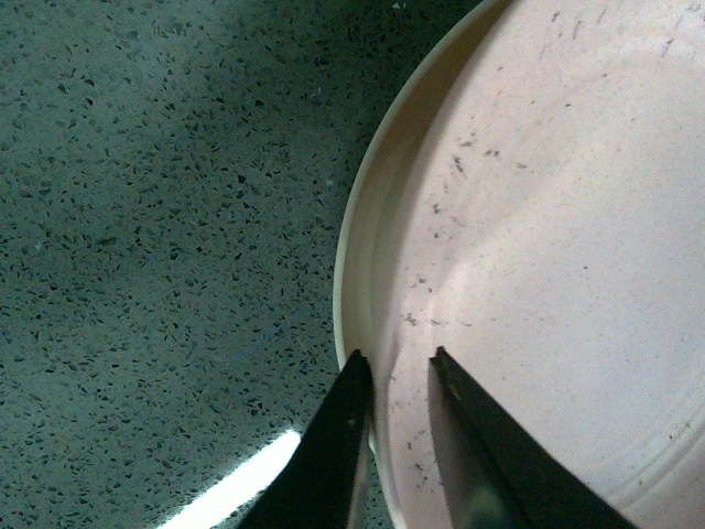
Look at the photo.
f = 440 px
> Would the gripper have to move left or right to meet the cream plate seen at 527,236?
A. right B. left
A
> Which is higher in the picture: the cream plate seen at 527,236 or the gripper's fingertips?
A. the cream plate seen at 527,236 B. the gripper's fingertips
A
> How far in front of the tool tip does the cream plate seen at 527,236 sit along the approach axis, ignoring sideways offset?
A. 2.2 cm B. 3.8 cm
B
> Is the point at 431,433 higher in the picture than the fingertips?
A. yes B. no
B
